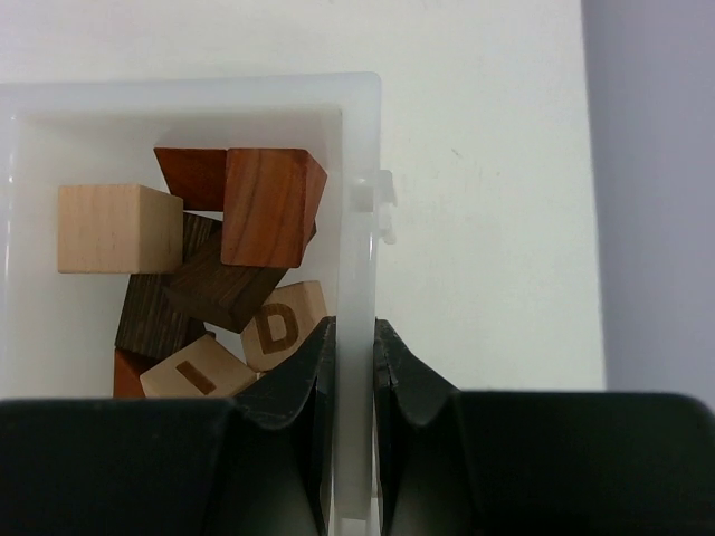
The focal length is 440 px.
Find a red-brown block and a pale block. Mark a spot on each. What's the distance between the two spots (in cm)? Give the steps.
Red-brown block: pixel (274, 184), depth: about 15.4 cm
Pale block: pixel (115, 228), depth: about 14.5 cm
Difference across the image: about 5.4 cm
Depth difference = 15.4 - 14.5 = 0.9 cm
Straight-line distance = sqrt(difference across the image^2 + depth difference^2) = sqrt(5.4^2 + 0.9^2) = 5.5 cm
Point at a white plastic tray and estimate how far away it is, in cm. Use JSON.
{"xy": [65, 133], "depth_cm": 15.0}
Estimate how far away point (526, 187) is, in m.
0.360
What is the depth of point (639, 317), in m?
0.447
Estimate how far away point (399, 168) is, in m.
0.290
